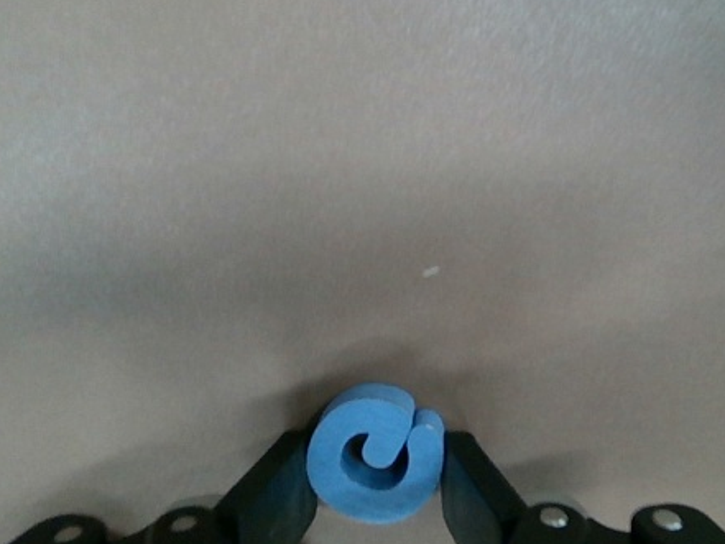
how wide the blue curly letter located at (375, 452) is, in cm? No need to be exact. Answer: 3 cm
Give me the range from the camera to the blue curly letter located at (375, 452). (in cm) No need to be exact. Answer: 14 cm
